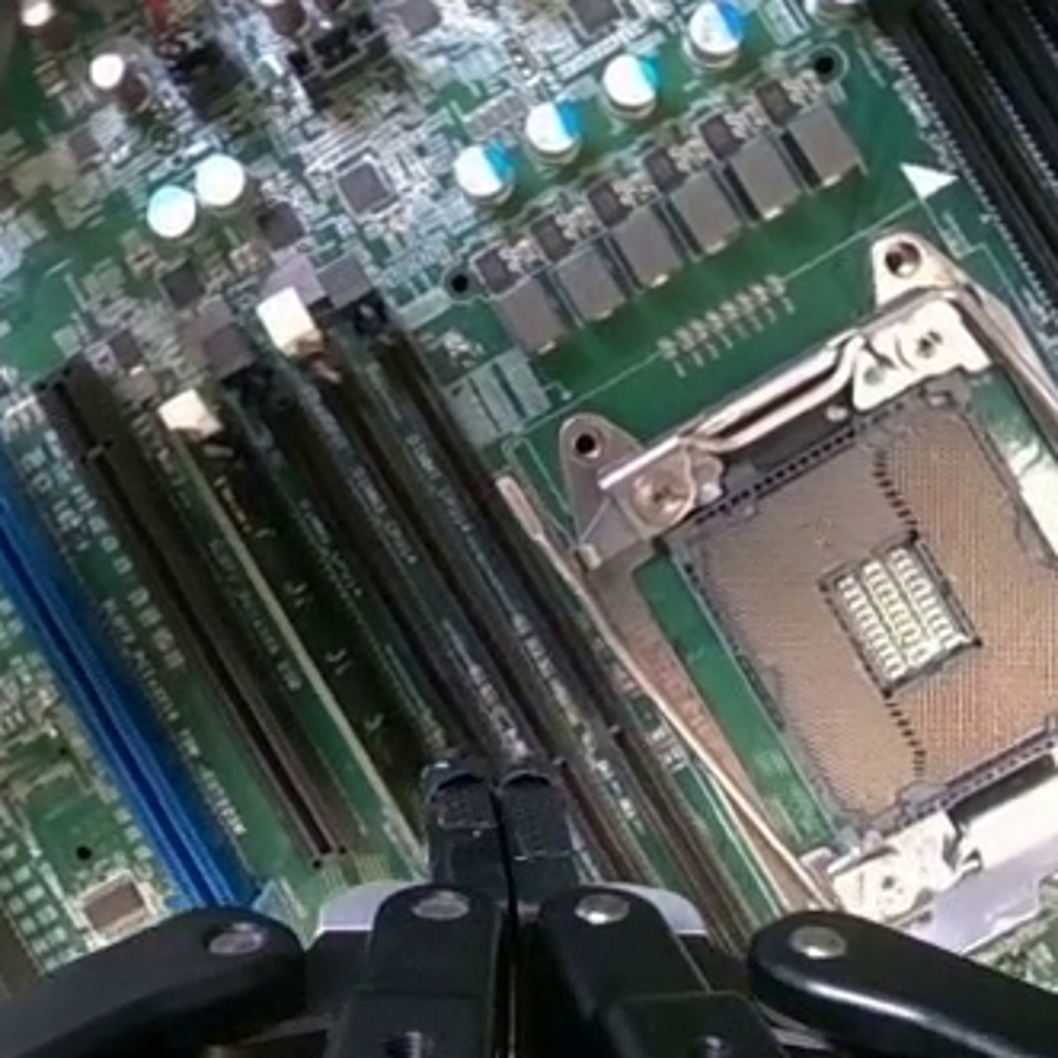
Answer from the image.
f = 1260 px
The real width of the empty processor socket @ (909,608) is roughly 4.8cm.
